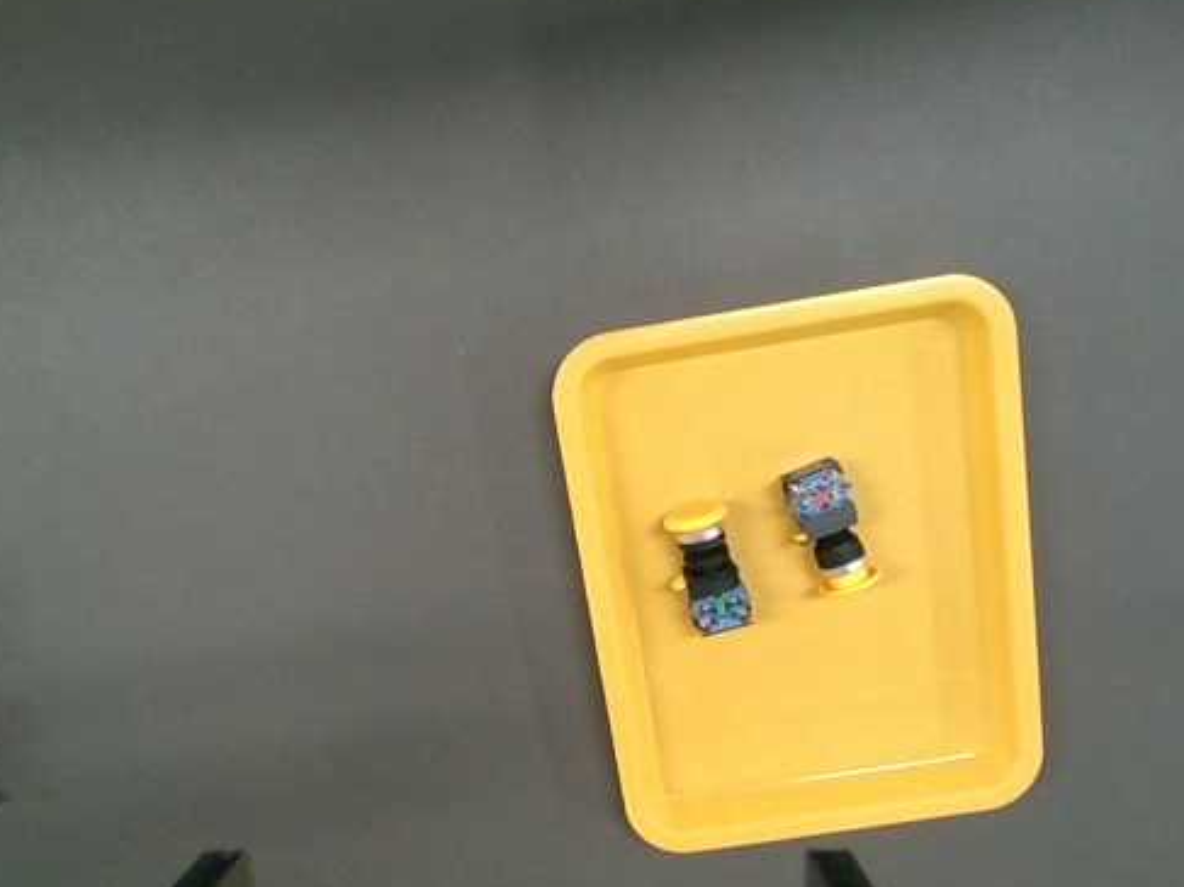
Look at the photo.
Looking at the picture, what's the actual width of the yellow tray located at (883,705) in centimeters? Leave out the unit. 26.3
